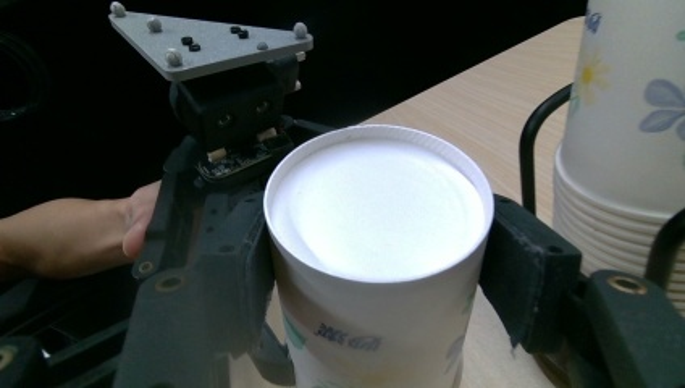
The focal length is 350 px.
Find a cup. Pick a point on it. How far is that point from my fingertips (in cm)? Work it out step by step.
Where the fingertips would meet: pixel (369, 214), depth ≈ 11.2 cm
Cup: pixel (378, 206), depth ≈ 8.3 cm
Ahead = object depth − fingertip depth = 8.3 − 11.2 = -2.9 cm
Right of the fingertips ≈ 0.0 cm
Down from the fingertips ≈ -0.4 cm
Total distance = √(ahead² + right² + down²) = √((-2.9)² + 0.0² + (-0.4)²) = 2.9 cm
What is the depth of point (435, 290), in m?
0.071
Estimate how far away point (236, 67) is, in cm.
14.8
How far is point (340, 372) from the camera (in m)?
0.085
